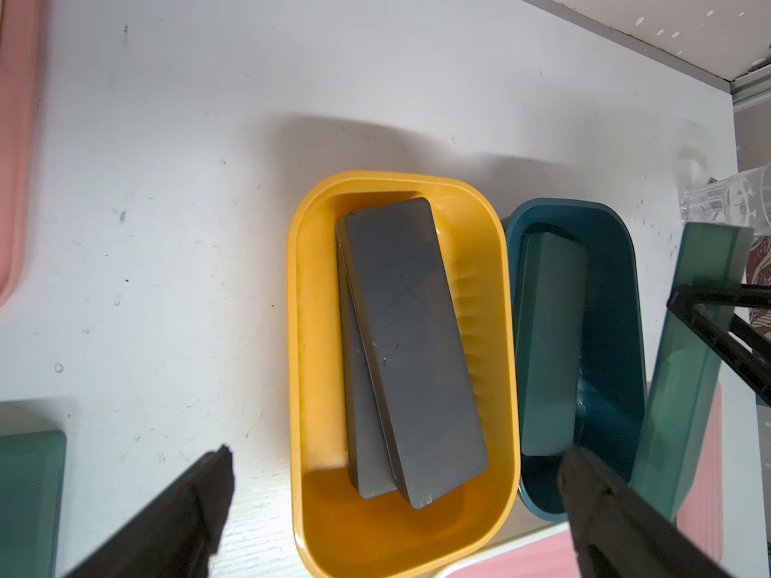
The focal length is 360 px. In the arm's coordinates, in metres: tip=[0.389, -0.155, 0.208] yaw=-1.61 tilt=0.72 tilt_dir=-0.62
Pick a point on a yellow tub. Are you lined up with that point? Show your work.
Yellow tub: at (367, 543)
Spot straight below the gripper: (303, 380)
Error right in the image ≈ 0.050 m
Error up in the image ≈ -0.107 m
Image right, in the arm's axes = (cos(yaw), sin(yaw)) = (cos(-1.61), sin(-1.61)) = (-0.039, -0.999)
Image up, in the arm's axes = (-sin(yaw), cos(yaw)) = (0.999, -0.039)
Move = error right × image right + error up × image up = 0.050 × (-0.039, -0.999) + (-0.107) × (0.999, -0.039) = (-0.109, -0.046) m
New position = tip + move = (0.389, -0.155) + (-0.109, -0.046) = (0.280, -0.201) m
Length of the move = √((-0.109)² + (-0.046)²) = 0.118 m
Lined up (within 0.02 m)? 0.118 ≥ 0.02, so no
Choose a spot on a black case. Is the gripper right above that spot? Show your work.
Black case: at (388, 240)
Spot straight below the gripper: (303, 380)
Error right in the image ≈ 0.056 m
Error up in the image ≈ 0.082 m
Image right, in the arm's axes = (cos(yaw), sin(yaw)) = (cos(-1.61), sin(-1.61)) = (-0.039, -0.999)
Image up, in the arm's axes = (-sin(yaw), cos(yaw)) = (0.999, -0.039)
Move = error right × image right + error up × image up = 0.056 × (-0.039, -0.999) + 0.082 × (0.999, -0.039) = (0.080, -0.059) m
New position = tip + move = (0.389, -0.155) + (0.080, -0.059) = (0.469, -0.214) m
Length of the move = √(0.080² + (-0.059)²) = 0.099 m
Lined up (within 0.02 m)? 0.099 ≥ 0.02, so no
